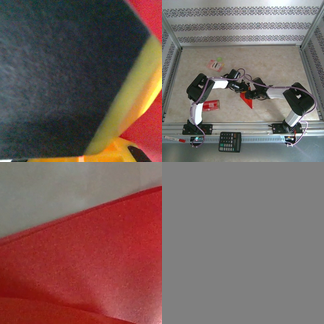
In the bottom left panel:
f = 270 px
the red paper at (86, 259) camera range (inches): 3
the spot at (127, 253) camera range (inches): 3
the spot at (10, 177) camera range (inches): 2
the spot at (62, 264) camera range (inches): 3
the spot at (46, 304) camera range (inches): 3
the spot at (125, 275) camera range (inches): 3
